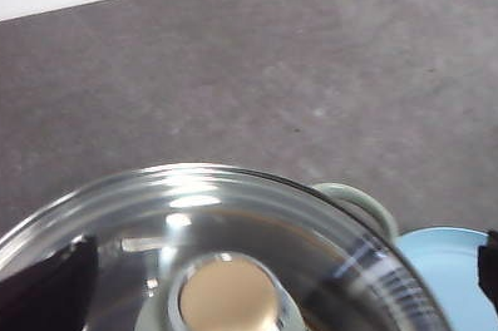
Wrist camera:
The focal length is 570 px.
- forward gap from fingertips along the gripper's axis to the lid @ 220,325 (cm): 6.0
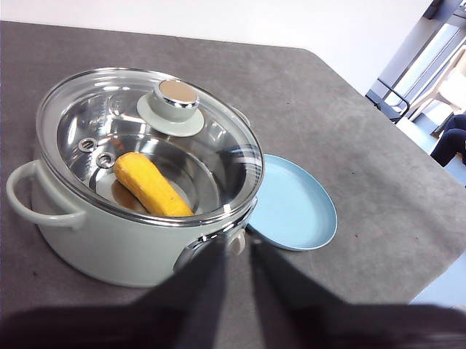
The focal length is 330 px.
- forward gap from fingertips along the gripper's axis to the lid @ 146,139 (cm): 29.5
